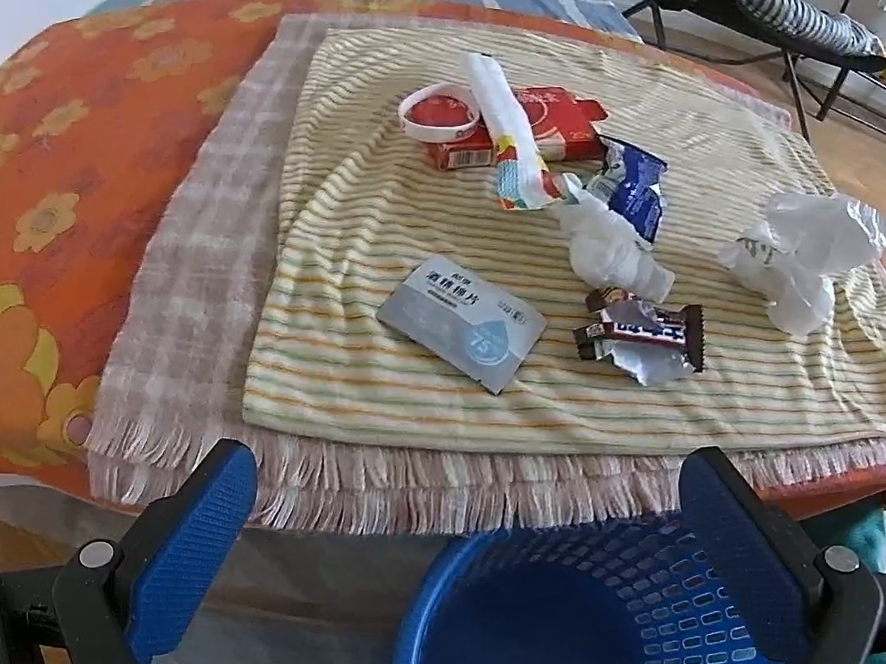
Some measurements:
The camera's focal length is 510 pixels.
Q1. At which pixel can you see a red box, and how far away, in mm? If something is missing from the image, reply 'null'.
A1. [560, 127], 380 mm

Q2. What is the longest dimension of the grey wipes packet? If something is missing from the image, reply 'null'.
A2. roughly 80 mm

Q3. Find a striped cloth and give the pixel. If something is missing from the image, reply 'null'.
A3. [627, 393]

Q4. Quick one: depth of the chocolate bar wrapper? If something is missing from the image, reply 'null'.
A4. roughly 273 mm

